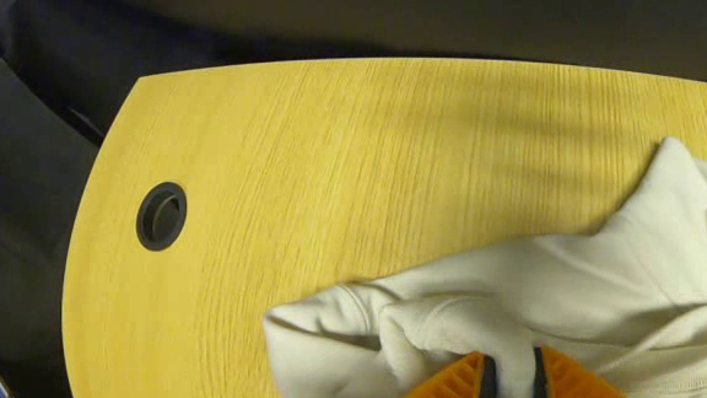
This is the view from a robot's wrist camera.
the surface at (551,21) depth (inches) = 7
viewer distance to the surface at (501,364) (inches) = 5
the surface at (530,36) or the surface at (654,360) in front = surface at (654,360)
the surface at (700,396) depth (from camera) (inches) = 5
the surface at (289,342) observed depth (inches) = 8
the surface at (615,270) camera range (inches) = 7
